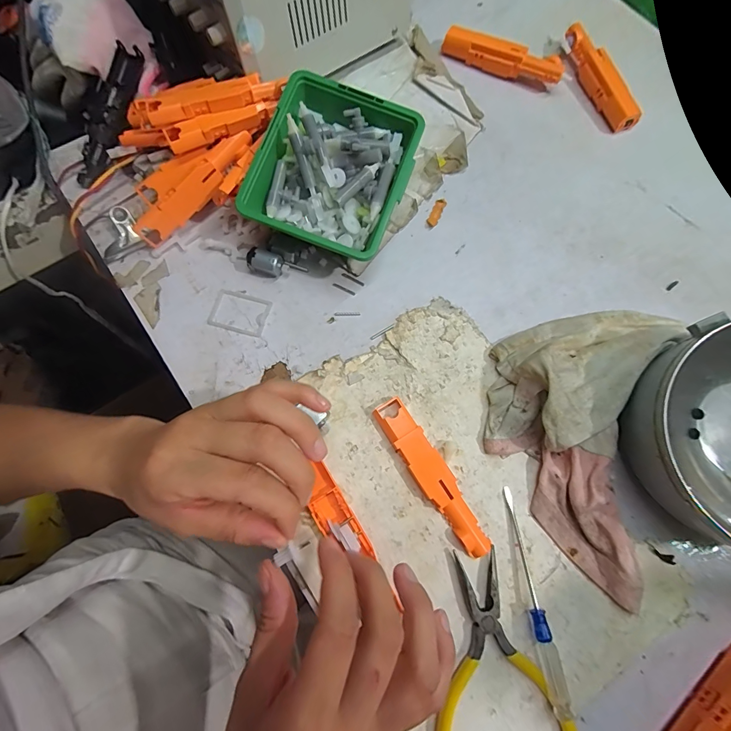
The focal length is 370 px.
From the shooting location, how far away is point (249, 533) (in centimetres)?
17.6

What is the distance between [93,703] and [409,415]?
0.901ft

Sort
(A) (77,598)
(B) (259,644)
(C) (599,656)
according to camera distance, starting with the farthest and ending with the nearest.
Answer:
(A) (77,598), (C) (599,656), (B) (259,644)

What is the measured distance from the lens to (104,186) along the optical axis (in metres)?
0.318

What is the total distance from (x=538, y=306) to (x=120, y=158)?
0.367 metres

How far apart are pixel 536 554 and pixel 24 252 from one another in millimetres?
506

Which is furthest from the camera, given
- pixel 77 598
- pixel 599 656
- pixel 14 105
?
pixel 14 105

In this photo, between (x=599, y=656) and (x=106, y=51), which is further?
(x=106, y=51)

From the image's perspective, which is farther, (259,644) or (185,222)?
(185,222)

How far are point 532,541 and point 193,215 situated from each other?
36.1cm

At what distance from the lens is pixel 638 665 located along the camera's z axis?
234 mm

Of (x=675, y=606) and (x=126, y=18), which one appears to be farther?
(x=126, y=18)

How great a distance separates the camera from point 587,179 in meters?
0.337

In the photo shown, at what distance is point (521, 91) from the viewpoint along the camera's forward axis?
1.196 ft

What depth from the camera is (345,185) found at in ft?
0.921

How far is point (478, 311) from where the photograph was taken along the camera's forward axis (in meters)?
0.301

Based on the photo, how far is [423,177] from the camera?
0.333 meters

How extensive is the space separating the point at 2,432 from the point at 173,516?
15.6 cm

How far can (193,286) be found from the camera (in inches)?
11.87

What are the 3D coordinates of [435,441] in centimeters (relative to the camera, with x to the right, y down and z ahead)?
(5.1, 5.6, 27.2)

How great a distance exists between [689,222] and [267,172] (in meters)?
0.360

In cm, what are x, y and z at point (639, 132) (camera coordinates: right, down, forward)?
(25.8, -22.0, 34.7)

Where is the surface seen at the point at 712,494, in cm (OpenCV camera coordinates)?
(21.7, 8.1, 23.0)
